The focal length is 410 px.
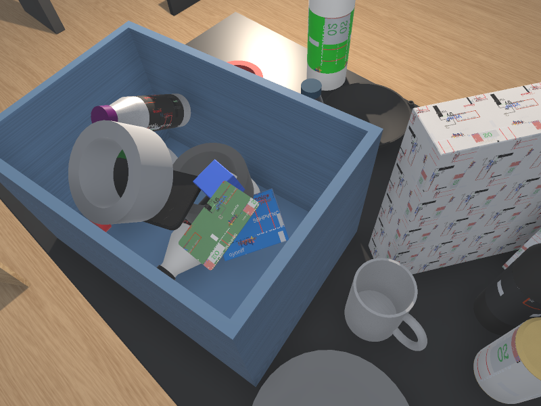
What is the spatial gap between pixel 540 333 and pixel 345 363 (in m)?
0.21

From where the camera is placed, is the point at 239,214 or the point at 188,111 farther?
the point at 188,111

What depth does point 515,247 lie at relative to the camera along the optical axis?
0.57m

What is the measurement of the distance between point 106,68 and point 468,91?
174.2 cm

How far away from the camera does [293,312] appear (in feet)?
1.57

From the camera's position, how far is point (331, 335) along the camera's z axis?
0.53m

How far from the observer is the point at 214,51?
0.86 metres

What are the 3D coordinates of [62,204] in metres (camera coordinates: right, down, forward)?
(-0.202, 0.001, 0.395)

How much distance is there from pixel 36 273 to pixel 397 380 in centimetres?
138.7

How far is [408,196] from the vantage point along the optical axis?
418mm

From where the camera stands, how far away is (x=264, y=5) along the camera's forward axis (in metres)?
2.30

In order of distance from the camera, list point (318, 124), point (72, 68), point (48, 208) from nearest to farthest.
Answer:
1. point (48, 208)
2. point (318, 124)
3. point (72, 68)

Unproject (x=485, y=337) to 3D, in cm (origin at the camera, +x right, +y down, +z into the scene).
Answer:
(27.4, 17.1, 51.8)

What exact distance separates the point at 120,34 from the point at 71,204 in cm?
25.4

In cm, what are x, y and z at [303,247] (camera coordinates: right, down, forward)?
(3.1, 4.1, 37.4)

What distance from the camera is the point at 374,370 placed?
19.02 inches

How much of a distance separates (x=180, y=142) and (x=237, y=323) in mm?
467

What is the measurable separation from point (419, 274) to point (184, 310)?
35.2 centimetres

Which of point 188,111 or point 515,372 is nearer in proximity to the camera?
point 515,372

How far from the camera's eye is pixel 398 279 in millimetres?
494

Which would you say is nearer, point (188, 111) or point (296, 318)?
point (296, 318)

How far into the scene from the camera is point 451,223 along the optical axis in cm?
45.5

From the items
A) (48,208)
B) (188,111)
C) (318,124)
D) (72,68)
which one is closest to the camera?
(48,208)
